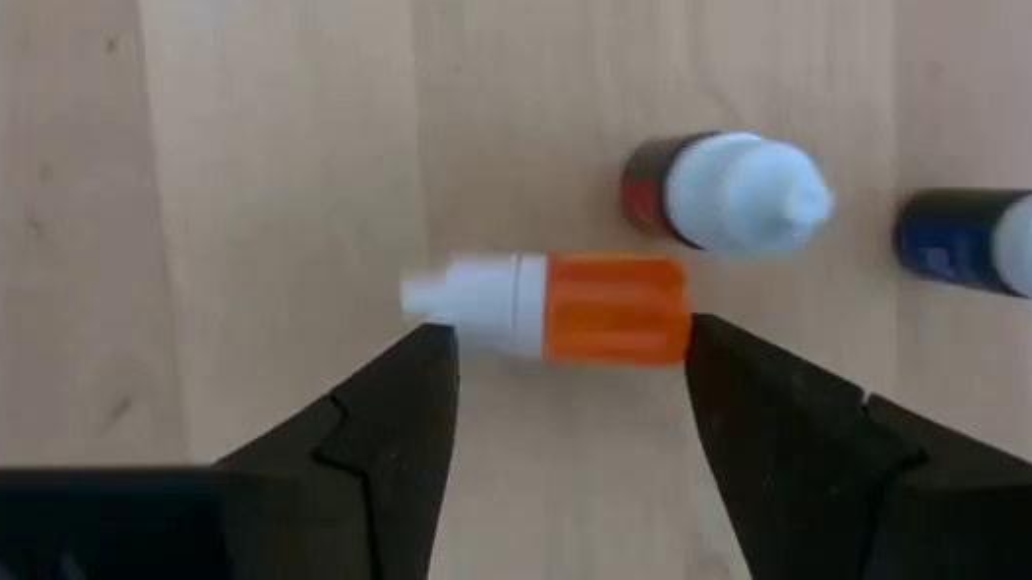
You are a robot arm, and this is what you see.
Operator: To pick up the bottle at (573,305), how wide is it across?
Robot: Around 0.6 inches across.
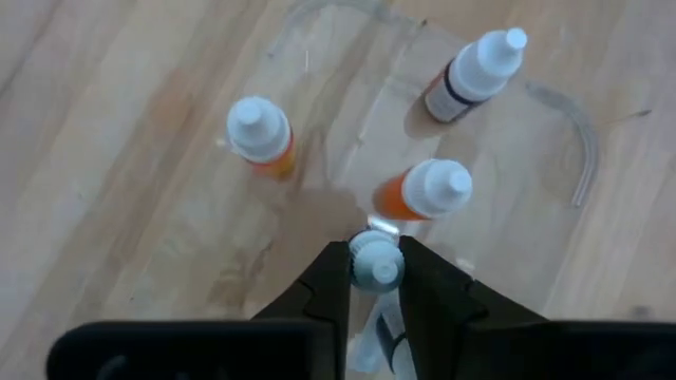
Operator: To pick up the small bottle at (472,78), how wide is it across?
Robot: Around 0.7 inches across.
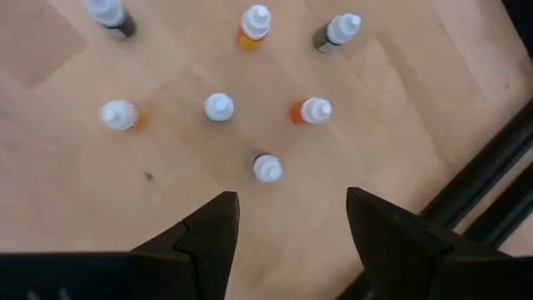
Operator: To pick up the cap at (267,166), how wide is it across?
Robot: Around 0.7 inches across.
